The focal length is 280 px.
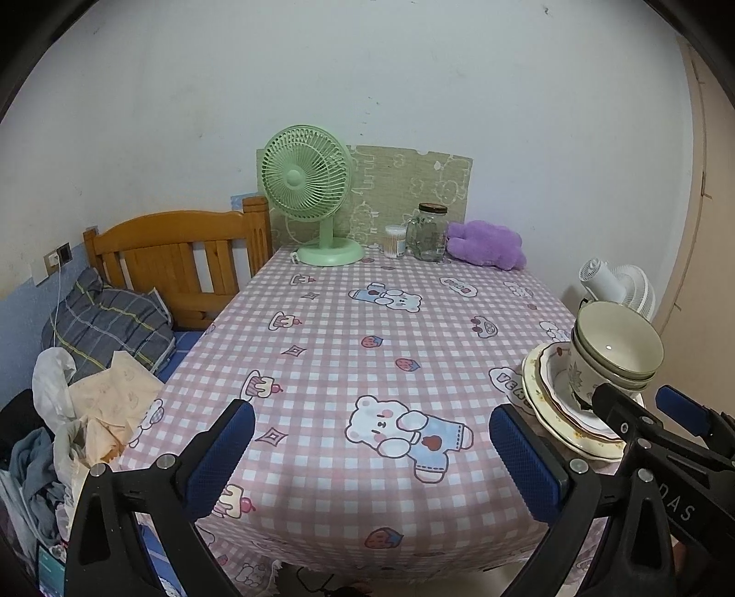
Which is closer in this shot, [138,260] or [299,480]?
[299,480]

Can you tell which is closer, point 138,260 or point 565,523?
point 565,523

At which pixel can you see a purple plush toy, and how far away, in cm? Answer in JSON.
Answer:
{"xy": [489, 244], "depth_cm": 67.3}

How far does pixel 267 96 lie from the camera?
0.553m

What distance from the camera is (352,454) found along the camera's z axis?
0.256 metres

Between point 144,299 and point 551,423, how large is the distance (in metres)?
1.171

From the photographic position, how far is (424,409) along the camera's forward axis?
308mm

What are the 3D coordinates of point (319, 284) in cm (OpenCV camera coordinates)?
(-10.4, -7.3, 56.0)

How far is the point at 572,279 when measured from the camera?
806 millimetres

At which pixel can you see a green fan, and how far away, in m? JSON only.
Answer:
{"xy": [306, 184], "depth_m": 0.505}

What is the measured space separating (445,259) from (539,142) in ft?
1.558

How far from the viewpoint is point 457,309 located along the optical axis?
50.3cm

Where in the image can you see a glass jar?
(430, 232)

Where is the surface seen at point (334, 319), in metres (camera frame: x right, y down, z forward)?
(-0.059, -0.002, 0.458)

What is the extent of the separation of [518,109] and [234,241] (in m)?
0.932

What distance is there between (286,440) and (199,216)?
77.5 cm

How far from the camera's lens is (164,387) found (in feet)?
0.968

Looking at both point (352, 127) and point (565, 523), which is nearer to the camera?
point (565, 523)

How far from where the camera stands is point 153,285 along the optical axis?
84.7 cm

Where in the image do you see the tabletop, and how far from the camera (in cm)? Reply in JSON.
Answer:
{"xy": [368, 349], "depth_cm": 39.5}

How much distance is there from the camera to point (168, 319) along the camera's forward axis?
0.858 m
